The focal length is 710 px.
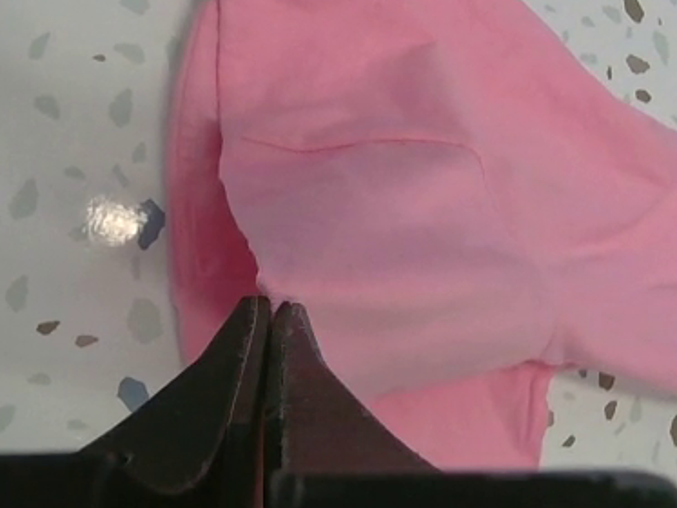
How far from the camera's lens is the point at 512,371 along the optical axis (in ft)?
1.282

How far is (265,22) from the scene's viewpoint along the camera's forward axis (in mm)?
321

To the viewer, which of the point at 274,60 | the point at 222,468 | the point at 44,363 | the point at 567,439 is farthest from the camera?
the point at 567,439

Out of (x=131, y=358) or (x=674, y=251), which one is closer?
(x=131, y=358)

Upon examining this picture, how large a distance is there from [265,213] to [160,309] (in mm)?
65

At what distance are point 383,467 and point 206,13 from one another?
0.306m

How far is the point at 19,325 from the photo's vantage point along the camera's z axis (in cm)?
28.3

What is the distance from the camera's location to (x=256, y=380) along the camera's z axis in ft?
0.334

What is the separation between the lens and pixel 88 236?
0.296m

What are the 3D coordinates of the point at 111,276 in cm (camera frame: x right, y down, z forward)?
(-9.7, 0.9, 30.0)

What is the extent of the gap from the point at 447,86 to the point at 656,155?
16.6 cm

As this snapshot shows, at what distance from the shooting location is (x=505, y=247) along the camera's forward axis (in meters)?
0.353

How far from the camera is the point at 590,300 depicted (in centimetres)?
40.2

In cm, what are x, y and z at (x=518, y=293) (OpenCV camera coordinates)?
(8.8, 1.9, 35.4)

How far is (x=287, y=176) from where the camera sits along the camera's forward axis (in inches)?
12.05

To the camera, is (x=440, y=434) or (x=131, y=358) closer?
(x=131, y=358)

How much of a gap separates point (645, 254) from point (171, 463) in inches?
16.06

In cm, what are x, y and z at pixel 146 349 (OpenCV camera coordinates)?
(-8.3, 4.1, 30.7)

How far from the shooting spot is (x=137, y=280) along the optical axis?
305 mm

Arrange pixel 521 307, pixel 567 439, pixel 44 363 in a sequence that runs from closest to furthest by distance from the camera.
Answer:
pixel 44 363 < pixel 521 307 < pixel 567 439

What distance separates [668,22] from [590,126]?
122 mm

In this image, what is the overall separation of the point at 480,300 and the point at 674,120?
23.1cm
